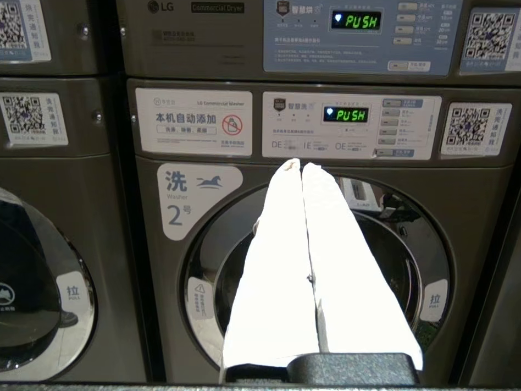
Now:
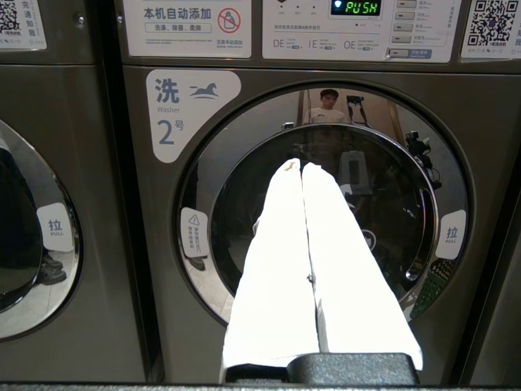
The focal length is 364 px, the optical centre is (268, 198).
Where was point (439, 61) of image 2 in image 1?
[421, 158]
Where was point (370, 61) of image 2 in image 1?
[359, 159]
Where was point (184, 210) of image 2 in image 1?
[190, 279]
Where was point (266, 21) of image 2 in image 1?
[265, 126]
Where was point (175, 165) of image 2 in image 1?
[182, 242]
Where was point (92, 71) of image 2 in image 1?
[107, 160]
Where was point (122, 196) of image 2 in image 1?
[133, 262]
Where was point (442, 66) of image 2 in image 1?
[423, 162]
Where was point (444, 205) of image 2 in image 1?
[427, 275]
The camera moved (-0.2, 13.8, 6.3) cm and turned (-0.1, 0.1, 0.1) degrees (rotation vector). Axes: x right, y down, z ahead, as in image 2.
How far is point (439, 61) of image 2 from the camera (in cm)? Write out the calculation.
Same point in image 1: (421, 158)
Lens distortion: small
Without the rotation = (421, 158) rotated by (0.1, -0.1, -0.1) degrees = (420, 157)
Parallax in y = 157 - 61 = 96 px
Pixels from centre = 157 - 198 = -41 px
Depth = (focal length * move down - pixels from centre * move ahead) / parallax = (364 * 13.8 - (-41) * 6.3) / 96 = (5023.2 - (-258.3)) / 96 = 5281.5 / 96 = 55.0 cm
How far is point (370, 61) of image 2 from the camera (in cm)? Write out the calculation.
Same point in image 1: (359, 159)
Lens distortion: small
Without the rotation = (359, 159) rotated by (0.1, -0.1, -0.1) degrees = (358, 158)
Parallax in y = 158 - 61 = 97 px
Pixels from centre = 158 - 198 = -40 px
Depth = (focal length * move down - pixels from centre * move ahead) / parallax = (364 * 13.8 - (-40) * 6.3) / 97 = (5023.2 - (-252)) / 97 = 5275.2 / 97 = 54.4 cm
